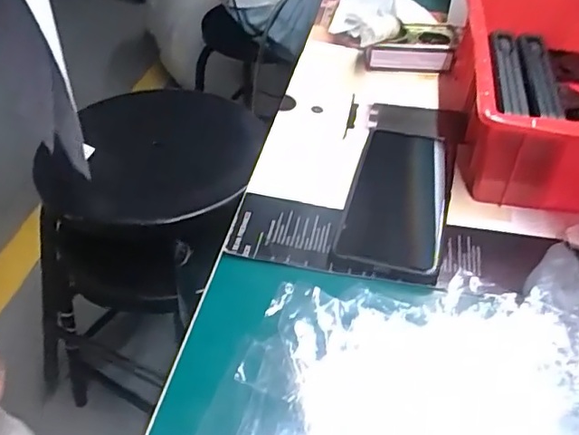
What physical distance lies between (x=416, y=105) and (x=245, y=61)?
702 millimetres

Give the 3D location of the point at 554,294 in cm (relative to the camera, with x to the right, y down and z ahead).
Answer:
(16.8, 4.9, 36.0)

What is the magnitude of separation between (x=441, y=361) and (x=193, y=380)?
0.149 m

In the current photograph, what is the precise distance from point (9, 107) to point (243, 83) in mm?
553

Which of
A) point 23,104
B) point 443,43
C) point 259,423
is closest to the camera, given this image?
point 259,423

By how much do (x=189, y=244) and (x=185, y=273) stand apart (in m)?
0.045

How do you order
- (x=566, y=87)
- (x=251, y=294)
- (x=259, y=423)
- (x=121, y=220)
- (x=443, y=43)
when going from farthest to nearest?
(x=121, y=220) → (x=443, y=43) → (x=566, y=87) → (x=251, y=294) → (x=259, y=423)

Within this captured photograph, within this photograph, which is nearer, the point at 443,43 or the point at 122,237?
the point at 443,43

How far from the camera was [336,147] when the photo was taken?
1.801 feet

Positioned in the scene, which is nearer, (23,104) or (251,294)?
(251,294)

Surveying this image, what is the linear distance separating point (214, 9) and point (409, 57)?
756mm

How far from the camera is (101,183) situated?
0.705 m

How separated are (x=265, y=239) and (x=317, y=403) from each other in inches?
5.34

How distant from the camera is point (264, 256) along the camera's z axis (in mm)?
407

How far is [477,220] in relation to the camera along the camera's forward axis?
0.422 meters

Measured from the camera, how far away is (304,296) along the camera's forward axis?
1.231 feet

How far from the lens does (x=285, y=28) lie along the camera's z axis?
0.999 metres

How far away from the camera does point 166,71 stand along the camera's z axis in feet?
5.651

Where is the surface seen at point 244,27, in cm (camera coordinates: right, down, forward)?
(-8.8, -37.1, 112.8)

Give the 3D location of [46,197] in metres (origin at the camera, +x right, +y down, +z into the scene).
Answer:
(-0.294, -0.025, 0.697)

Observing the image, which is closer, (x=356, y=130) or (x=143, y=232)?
(x=356, y=130)

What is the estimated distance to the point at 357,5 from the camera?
60.8cm

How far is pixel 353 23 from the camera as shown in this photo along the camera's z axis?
0.611m
